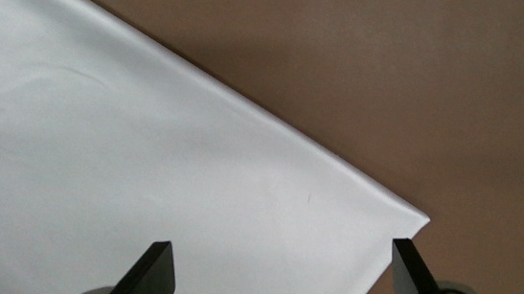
- Is the gripper more to the left than the white rectangular cloth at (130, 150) is? Reply YES or NO.
- NO
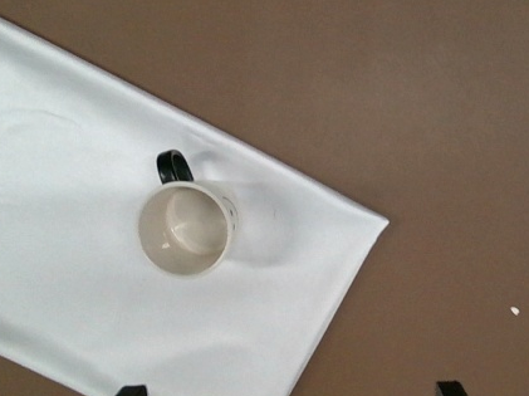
- Is the gripper more to the left than the mug is? Reply YES or NO.
- NO
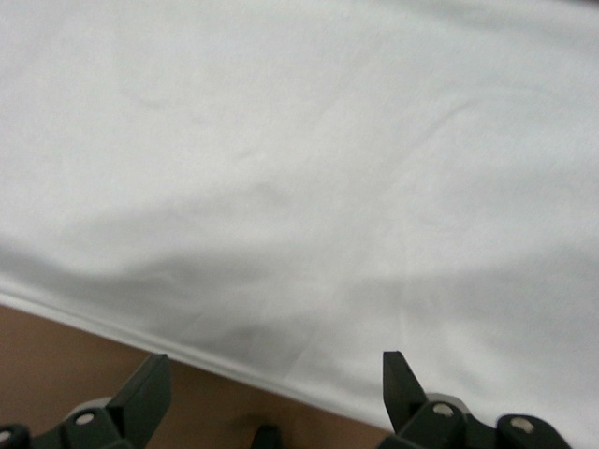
- Is the gripper more to the left than the white rectangular cloth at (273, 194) is? Reply YES or NO.
- NO
